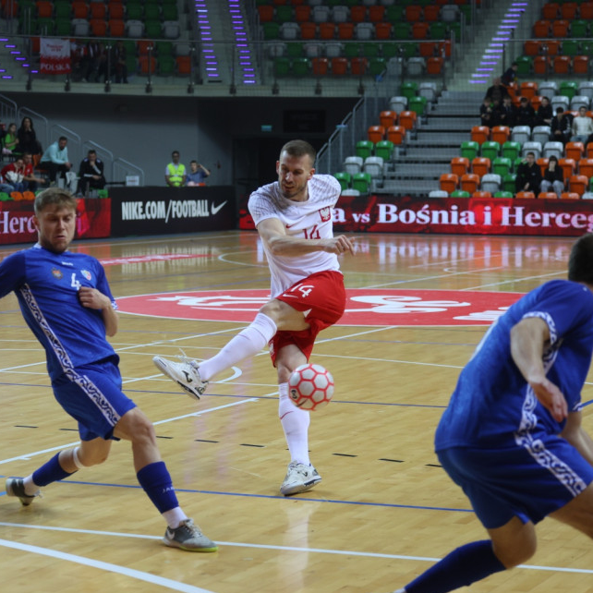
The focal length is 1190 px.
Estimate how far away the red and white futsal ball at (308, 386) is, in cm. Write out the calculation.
Edge pixels: (311, 363), (311, 410)
Physical size ~ 24.2 cm
Size in pixels = 410 - 363 = 47 px
Depth = focal length * physical size / size in pixels = 1190 * 24.2 / 47 = 612.7 cm
